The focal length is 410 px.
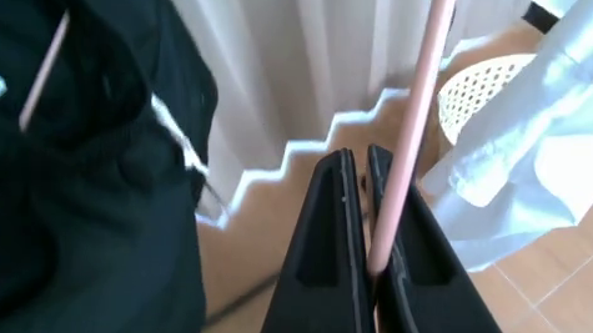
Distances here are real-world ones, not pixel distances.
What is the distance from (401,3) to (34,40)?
3.366 ft

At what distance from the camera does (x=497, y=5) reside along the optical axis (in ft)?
4.756

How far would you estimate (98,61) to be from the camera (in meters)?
0.383

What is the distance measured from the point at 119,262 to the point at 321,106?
0.936 meters

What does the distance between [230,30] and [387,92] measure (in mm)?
764

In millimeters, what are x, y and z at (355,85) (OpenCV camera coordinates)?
(191, -263, 1321)

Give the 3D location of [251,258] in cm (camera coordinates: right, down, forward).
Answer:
(-13.7, 28.6, 127.6)

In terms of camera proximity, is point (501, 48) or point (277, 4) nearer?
point (277, 4)

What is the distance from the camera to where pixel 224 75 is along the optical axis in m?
0.952

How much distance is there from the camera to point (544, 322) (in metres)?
1.048

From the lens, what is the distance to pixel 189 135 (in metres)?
0.536

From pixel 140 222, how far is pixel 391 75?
3.895 ft

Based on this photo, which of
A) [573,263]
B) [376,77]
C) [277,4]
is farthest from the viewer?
[376,77]

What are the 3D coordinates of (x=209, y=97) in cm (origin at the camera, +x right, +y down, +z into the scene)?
(-12.7, -10.1, 61.4)

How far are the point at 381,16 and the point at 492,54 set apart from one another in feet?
2.180

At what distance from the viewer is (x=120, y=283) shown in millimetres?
397

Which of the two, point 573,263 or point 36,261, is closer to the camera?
point 36,261

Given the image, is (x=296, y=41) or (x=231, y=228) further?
(x=231, y=228)

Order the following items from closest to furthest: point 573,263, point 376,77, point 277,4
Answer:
point 277,4
point 573,263
point 376,77

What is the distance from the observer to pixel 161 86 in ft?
1.595

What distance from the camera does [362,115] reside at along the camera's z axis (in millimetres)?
1480

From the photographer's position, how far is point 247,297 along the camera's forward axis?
1210mm

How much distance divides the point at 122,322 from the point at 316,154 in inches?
41.53
